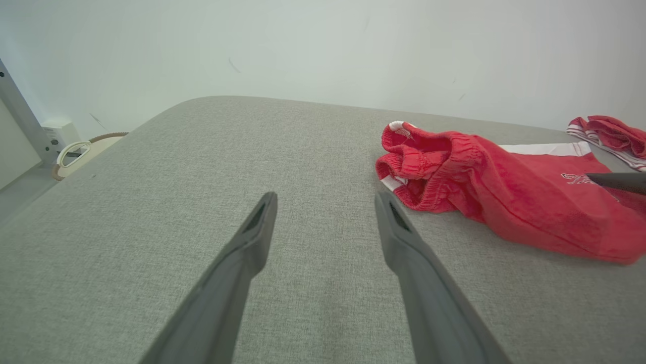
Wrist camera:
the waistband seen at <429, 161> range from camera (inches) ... 7.6
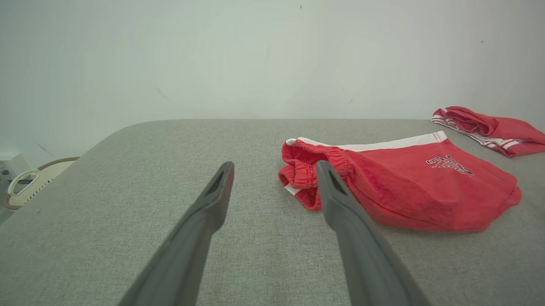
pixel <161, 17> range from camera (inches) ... 19.3
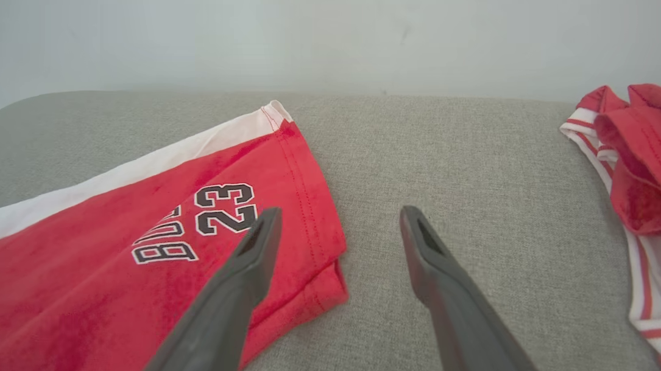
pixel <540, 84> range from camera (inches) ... 12.9
